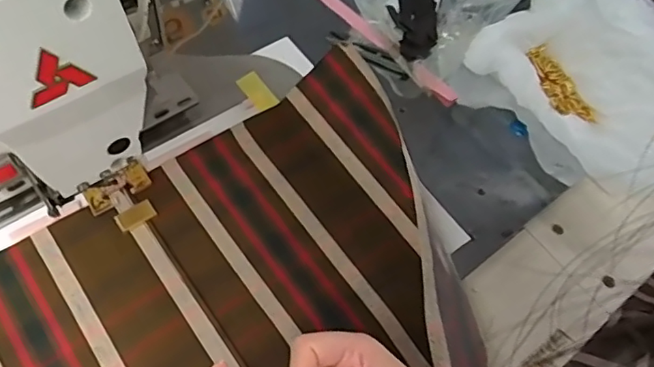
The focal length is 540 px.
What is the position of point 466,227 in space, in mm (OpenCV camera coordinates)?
(135, 42, 524)

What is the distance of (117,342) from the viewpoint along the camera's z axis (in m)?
0.425

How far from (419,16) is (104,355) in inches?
19.13

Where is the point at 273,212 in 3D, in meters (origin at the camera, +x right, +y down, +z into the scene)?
(-0.049, 0.026, 0.497)

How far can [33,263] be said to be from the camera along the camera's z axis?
17.69 inches

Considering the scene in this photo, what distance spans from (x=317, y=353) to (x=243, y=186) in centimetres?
22.5

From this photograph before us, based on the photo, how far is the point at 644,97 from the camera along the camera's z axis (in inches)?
23.86

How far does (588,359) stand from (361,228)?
509 mm

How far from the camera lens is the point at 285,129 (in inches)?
21.60

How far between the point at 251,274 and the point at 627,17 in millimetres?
518

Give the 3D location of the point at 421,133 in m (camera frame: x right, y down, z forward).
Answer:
(0.098, -0.053, 0.566)

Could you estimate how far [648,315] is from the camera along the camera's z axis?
32.17 inches

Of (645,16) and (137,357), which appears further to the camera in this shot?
(645,16)

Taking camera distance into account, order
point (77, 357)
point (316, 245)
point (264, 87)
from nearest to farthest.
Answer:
point (77, 357) < point (316, 245) < point (264, 87)

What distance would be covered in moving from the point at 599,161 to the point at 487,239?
15.9 cm

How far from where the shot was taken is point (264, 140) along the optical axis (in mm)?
549

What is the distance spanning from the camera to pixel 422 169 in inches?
21.57

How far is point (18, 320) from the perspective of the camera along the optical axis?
1.403 ft

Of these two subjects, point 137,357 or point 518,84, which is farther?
point 518,84

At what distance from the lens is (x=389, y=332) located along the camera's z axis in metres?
0.461

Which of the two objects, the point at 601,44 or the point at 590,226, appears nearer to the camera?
the point at 590,226

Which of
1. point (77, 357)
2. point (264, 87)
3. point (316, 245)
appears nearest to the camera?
point (77, 357)

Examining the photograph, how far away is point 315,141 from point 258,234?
11.4 centimetres
